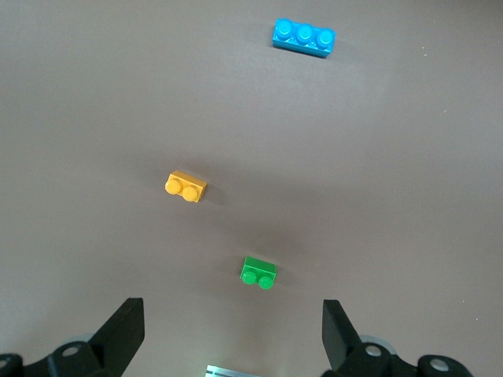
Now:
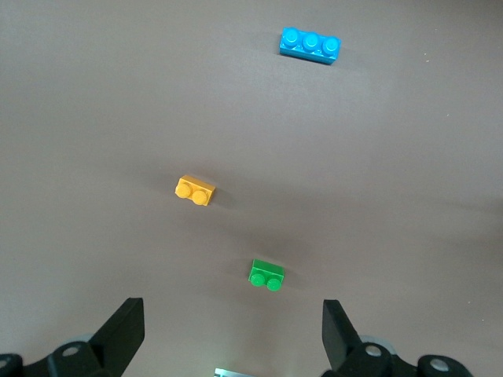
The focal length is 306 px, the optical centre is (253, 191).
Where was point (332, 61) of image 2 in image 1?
[327, 54]
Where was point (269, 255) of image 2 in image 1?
[262, 253]
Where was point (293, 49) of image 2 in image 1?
[286, 41]
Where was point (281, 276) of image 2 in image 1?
[273, 274]
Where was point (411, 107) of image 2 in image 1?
[408, 102]
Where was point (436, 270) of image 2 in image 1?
[431, 269]
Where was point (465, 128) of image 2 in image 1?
[463, 124]
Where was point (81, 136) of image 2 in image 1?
[69, 130]
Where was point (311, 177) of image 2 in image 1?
[305, 174]
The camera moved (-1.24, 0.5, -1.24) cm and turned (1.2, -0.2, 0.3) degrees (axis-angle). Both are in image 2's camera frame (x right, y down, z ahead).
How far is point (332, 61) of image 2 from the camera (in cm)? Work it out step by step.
In image 1: (327, 54)
Lens distortion: small
Corrected for the turn = (327, 54) rotated by (-1.2, 0.2, -0.3) degrees = (327, 61)
Disparity in x = 327 - 332 = -5 px, too small to triangulate
Depth ≈ 50.7 cm
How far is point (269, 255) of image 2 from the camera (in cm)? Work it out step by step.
In image 1: (262, 253)
Lens distortion: small
Corrected for the turn = (262, 253) rotated by (-1.2, 0.2, -0.3) degrees = (263, 260)
Disparity in x = 263 - 269 = -6 px, too small to triangulate
Depth ≈ 61.4 cm
